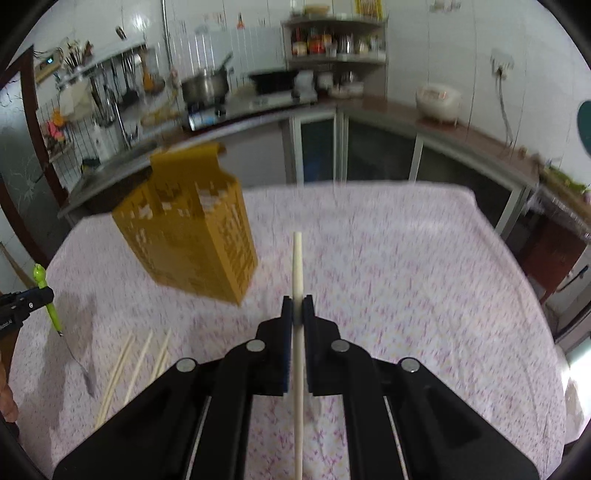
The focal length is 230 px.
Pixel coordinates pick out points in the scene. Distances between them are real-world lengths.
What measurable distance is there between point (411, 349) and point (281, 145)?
3.820 feet

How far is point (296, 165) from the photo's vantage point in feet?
3.963

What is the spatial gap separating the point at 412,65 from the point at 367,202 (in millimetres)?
1422

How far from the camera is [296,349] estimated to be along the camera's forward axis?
0.114m

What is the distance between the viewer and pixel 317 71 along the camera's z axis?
53.68 inches

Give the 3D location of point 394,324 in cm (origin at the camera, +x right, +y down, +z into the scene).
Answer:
(11.0, 9.2, 22.6)

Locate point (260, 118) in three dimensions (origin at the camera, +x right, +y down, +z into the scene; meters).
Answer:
(-0.163, -0.566, 0.917)

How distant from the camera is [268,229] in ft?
1.153

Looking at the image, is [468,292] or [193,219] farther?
[468,292]

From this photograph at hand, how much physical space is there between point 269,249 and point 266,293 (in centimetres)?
7.4

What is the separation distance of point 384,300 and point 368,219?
14.9cm

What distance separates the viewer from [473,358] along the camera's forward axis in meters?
0.175

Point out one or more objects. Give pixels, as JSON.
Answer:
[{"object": "chopstick", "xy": [297, 266]}]

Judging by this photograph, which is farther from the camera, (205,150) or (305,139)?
(305,139)

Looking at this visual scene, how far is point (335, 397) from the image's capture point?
17.8 centimetres

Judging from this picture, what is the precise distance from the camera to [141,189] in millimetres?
241

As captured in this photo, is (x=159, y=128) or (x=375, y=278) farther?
(x=159, y=128)

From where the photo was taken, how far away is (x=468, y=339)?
0.194m
